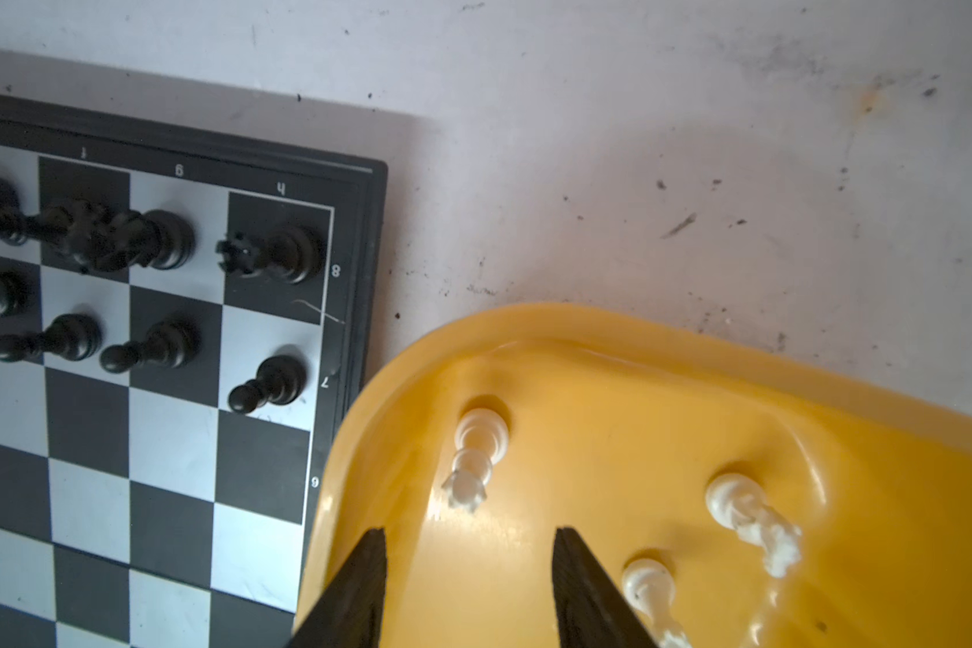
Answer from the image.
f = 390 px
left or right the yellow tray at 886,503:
Right.
